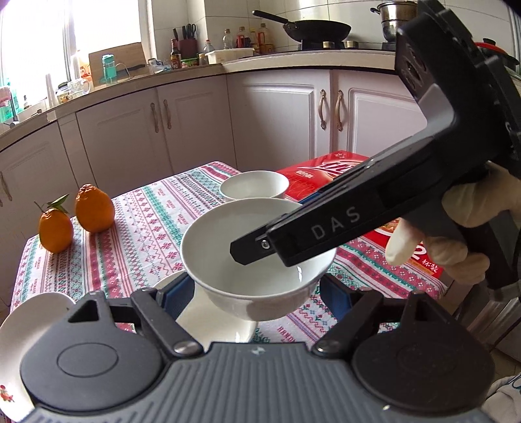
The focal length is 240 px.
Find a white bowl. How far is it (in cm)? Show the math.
Pixel: (256, 184)
Edges: (220, 187), (289, 183)
Apparent size = sqrt((289 - 220)**2 + (187 - 183)**2) = 69 px
Physical size ~ 11.1 cm
Depth = focal length * physical size / apparent size = 240 * 11.1 / 69 = 38.6 cm
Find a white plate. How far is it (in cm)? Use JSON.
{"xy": [201, 319], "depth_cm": 23.7}
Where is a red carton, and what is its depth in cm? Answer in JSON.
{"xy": [306, 176], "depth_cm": 53.4}
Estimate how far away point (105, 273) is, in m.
0.304
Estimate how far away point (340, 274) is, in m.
0.279
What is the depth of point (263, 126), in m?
1.053
